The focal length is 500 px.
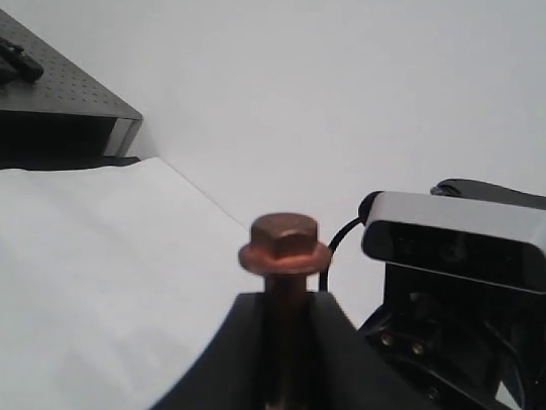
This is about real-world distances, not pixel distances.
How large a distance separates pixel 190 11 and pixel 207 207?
31.1cm

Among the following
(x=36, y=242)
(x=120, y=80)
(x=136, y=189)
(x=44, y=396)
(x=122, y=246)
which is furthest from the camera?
(x=120, y=80)

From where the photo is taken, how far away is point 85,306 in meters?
0.46

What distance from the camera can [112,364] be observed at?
0.42 meters

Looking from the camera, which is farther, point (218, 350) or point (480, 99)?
point (480, 99)

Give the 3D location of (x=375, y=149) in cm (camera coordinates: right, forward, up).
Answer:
(14.7, 70.9, 7.9)

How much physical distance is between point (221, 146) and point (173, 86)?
132 millimetres

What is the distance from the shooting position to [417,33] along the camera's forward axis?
666 millimetres

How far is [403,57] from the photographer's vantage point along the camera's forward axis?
2.220 ft

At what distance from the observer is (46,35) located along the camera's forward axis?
35.61 inches

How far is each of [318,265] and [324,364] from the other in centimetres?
2.2

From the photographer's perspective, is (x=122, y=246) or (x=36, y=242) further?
(x=122, y=246)

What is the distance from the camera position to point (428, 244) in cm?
19.4

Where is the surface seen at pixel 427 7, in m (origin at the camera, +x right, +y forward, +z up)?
(0.204, 0.656, 0.261)

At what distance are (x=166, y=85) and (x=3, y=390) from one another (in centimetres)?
57.6

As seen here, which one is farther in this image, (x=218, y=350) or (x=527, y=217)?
(x=527, y=217)

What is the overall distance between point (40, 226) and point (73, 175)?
0.475ft

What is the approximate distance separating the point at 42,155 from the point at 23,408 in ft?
1.40

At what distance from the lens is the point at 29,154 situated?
66.9 centimetres

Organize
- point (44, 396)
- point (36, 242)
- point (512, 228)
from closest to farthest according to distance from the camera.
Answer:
point (512, 228) → point (44, 396) → point (36, 242)

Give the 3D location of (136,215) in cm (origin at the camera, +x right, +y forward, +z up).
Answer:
(-17.8, 65.4, -1.4)

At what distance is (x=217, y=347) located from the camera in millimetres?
90

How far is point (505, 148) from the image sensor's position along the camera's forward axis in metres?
0.65
